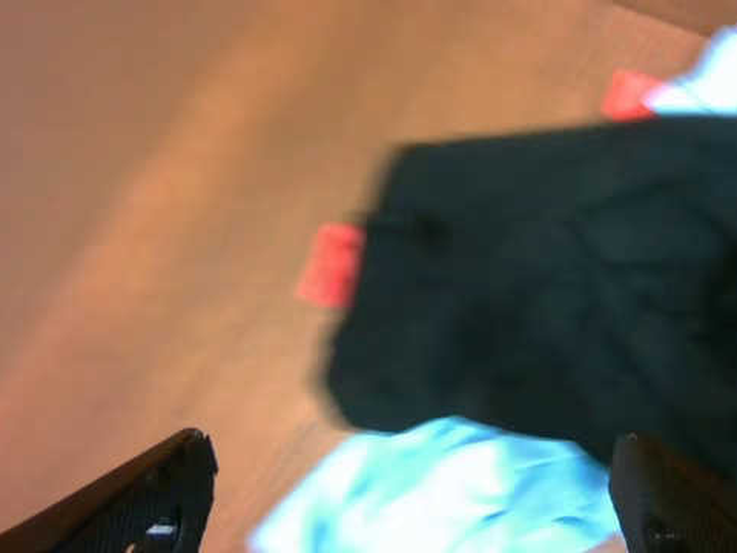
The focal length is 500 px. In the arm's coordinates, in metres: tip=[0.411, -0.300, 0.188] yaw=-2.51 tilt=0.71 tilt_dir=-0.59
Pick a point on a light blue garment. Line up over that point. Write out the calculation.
Light blue garment: pixel (462, 486)
Going straight down, the gripper lands at: (505, 418)
Offset right in the image ≈ -0.022 m
Offset up in the image ≈ -0.032 m
Image right, in the arm's axes = (cos(yaw), sin(yaw)) = (cos(-2.51), sin(-2.51)) = (-0.807, -0.590)
Image up, in the arm's axes = (-sin(yaw), cos(yaw)) = (0.590, -0.807)
Move = offset right * image right + offset up * image up = -0.022 * (-0.807, -0.590) + (-0.032) * (0.590, -0.807) = (-0.001, 0.039) m
Goal = tip + move = (0.411, -0.300) + (-0.001, 0.039) = (0.410, -0.261) m
Distance to move = sqrt((-0.001)^2 + 0.039^2) = 0.039 m
Lined up before moving (within 0.02 m)? 0.039 >= 0.02, so no
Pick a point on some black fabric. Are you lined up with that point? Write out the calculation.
Black fabric: pixel (633, 277)
Going straight down, the gripper lands at: (505, 418)
Offset right in the image ≈ 0.063 m
Offset up in the image ≈ 0.066 m
Image right, in the arm's axes = (cos(yaw), sin(yaw)) = (cos(-2.51), sin(-2.51)) = (-0.807, -0.590)
Image up, in the arm's axes = (-sin(yaw), cos(yaw)) = (0.590, -0.807)
Move = offset right * image right + offset up * image up = 0.063 * (-0.807, -0.590) + 0.066 * (0.590, -0.807) = (-0.012, -0.090) m
Goal = tip + move = (0.411, -0.300) + (-0.012, -0.090) = (0.399, -0.390) m
Distance to move = sqrt((-0.012)^2 + (-0.090)^2) = 0.091 m
Lined up (within 0.02 m)? 0.091 >= 0.02, so no
